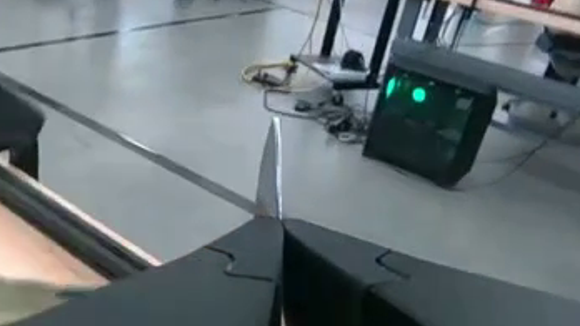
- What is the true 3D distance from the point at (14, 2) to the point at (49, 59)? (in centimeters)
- 116 cm
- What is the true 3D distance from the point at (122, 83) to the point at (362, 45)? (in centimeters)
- 164 cm
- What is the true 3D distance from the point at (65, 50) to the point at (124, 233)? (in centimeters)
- 186 cm
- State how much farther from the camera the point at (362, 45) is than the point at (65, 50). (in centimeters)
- 50 cm
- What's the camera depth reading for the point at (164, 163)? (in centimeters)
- 231 cm
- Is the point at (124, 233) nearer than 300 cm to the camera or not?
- Yes
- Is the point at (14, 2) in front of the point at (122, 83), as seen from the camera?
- No
